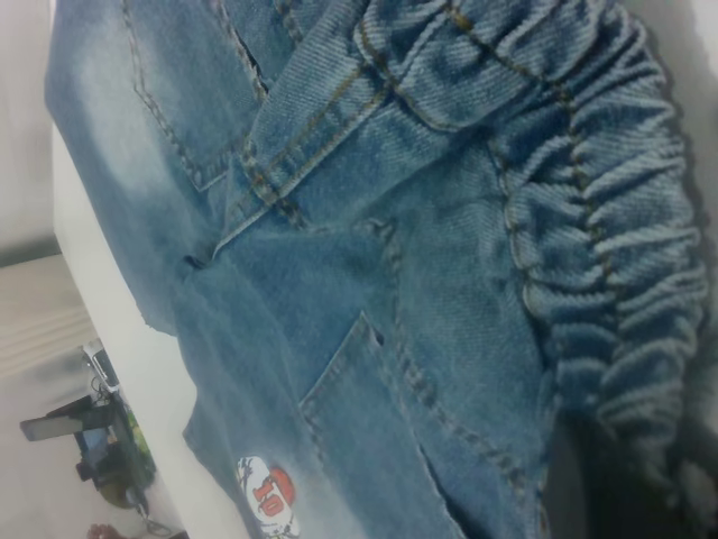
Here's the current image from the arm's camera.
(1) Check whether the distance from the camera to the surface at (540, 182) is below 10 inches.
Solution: Yes
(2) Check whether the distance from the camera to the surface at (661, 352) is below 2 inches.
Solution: No
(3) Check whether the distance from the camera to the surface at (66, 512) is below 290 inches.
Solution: Yes
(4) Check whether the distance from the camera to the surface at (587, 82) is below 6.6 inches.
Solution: Yes
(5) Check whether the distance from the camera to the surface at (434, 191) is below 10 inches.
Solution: Yes
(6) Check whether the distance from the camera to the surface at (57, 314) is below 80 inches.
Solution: Yes
